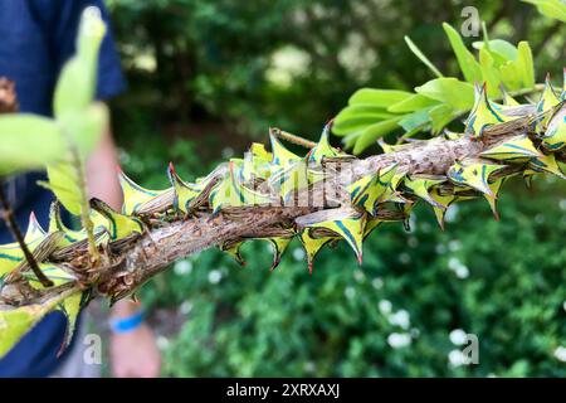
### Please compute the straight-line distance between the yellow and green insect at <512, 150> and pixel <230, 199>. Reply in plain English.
Pixel <230, 199> lies at a distance from the yellow and green insect at <512, 150> of about 2.0 inches.

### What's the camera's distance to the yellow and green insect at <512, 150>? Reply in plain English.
The yellow and green insect at <512, 150> is at a depth of 6.4 inches.

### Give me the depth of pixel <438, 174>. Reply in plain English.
From the lens, pixel <438, 174> is about 6.6 inches away.

